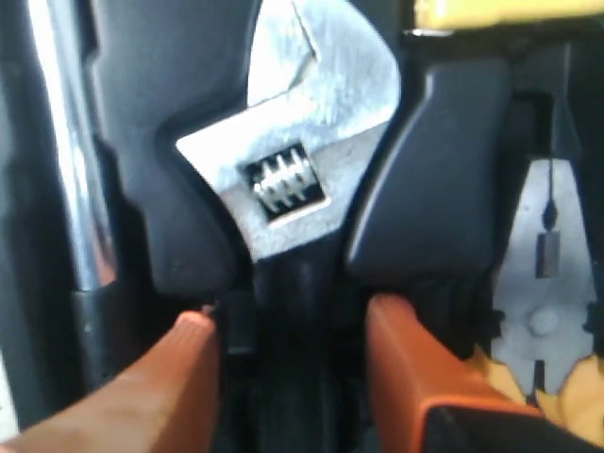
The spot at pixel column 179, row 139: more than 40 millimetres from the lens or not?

Yes

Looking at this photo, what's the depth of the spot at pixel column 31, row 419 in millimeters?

111 millimetres

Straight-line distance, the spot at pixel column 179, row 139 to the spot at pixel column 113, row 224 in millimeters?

26 millimetres

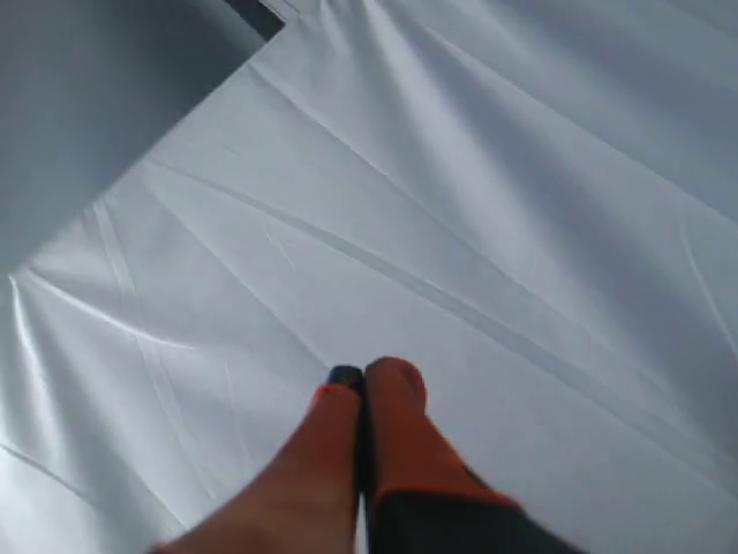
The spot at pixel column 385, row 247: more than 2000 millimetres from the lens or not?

No

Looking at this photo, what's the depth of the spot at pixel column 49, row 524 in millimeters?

765 millimetres

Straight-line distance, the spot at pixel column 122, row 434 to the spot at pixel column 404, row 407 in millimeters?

794 millimetres

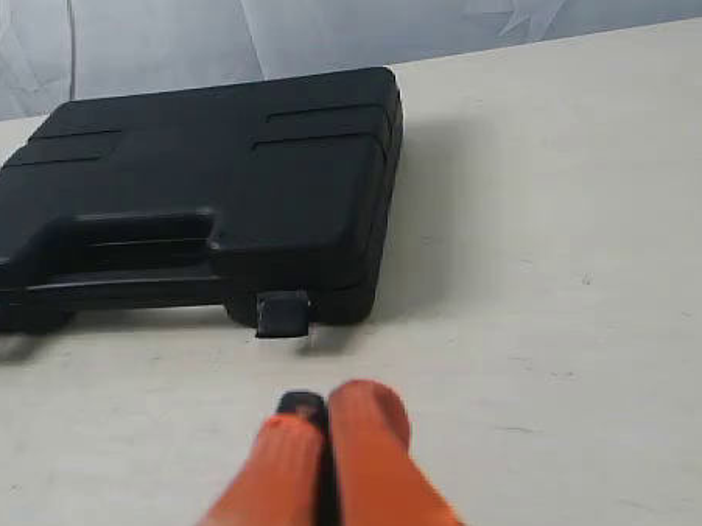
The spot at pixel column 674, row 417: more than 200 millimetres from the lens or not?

Yes

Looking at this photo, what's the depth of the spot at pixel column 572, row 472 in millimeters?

312 millimetres

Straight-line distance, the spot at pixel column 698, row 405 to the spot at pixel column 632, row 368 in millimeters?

31 millimetres

